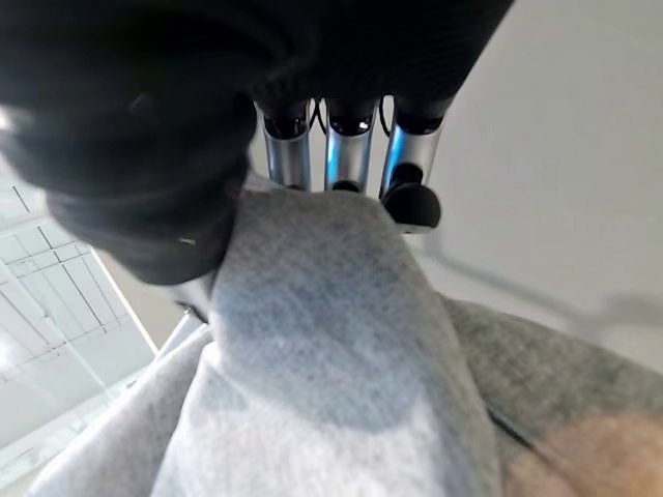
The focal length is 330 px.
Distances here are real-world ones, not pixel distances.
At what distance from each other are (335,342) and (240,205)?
4.4cm

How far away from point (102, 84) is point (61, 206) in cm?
2.6

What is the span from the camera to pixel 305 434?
0.221 feet

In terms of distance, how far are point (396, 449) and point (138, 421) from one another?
0.188 feet

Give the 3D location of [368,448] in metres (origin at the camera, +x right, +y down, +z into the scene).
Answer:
(0.010, 0.036, 0.064)

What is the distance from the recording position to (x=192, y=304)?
8.6 cm

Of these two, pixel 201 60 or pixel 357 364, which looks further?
pixel 357 364

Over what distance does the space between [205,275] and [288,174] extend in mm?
70

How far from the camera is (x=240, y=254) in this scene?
0.082 meters

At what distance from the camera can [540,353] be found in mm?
74

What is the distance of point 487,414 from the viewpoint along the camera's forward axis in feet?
0.218

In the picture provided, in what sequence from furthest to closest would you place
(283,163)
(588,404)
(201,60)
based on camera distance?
(283,163) > (588,404) > (201,60)

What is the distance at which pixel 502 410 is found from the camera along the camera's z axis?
67mm

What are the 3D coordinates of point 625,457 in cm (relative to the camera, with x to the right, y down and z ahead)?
(5.8, 3.6, 6.1)

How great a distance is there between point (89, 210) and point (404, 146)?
9.9 cm

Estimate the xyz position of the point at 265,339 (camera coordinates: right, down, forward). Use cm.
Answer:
(-1.2, 1.7, 7.6)

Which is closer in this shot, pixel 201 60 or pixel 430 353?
pixel 201 60

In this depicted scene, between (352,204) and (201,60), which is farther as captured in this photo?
(352,204)

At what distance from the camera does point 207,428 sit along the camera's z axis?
7.0 centimetres

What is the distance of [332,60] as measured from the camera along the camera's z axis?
0.062 metres

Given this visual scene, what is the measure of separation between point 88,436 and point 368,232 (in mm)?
81

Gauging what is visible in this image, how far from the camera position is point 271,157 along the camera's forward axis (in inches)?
5.19

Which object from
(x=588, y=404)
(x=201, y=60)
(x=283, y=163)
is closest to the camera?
(x=201, y=60)
